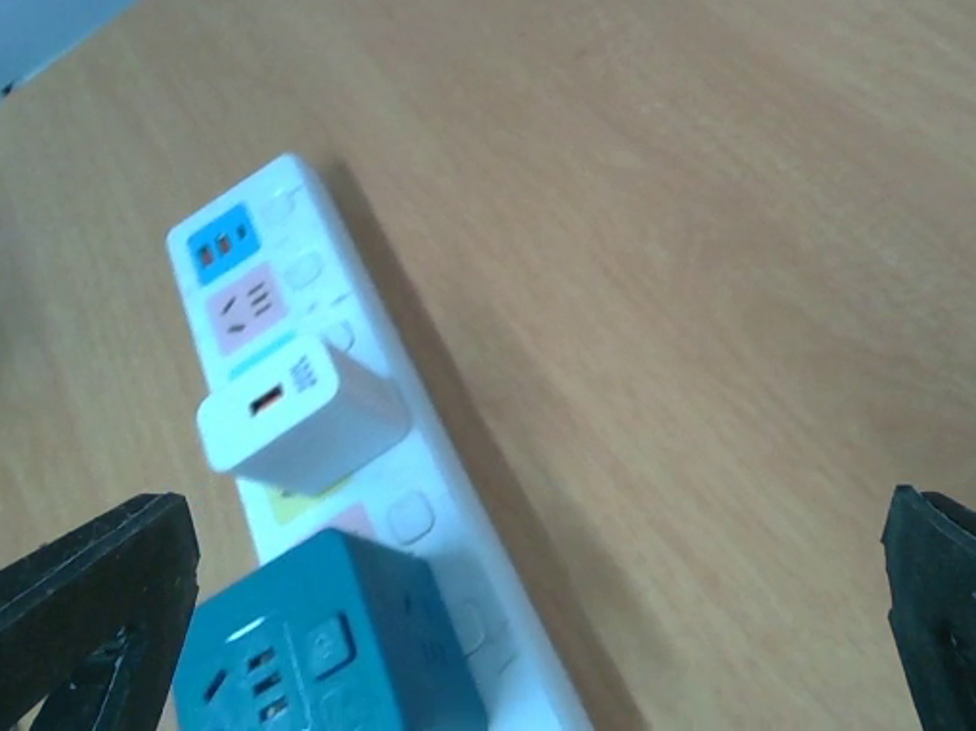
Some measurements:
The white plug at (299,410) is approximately 0.061 m in width.
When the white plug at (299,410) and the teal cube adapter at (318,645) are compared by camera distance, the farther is the white plug.
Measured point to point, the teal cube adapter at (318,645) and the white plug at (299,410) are 0.072 m apart.
